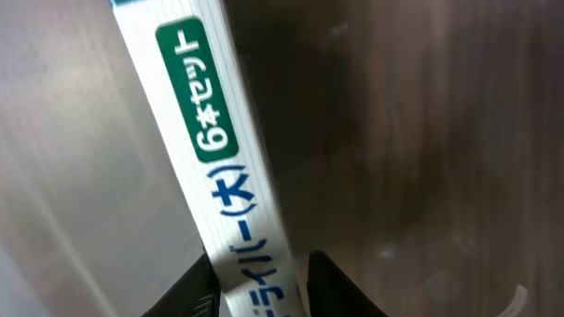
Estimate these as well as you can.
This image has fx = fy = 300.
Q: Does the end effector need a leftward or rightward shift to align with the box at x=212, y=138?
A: From what I can see, left.
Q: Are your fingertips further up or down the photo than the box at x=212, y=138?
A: The fingertips are further down in the photo.
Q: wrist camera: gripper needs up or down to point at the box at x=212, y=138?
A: That's a move up.
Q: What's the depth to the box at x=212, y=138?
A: The box at x=212, y=138 sits about 7.2 cm away.
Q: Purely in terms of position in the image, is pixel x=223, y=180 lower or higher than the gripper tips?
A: In the image, pixel x=223, y=180 appears higher than the gripper tips.
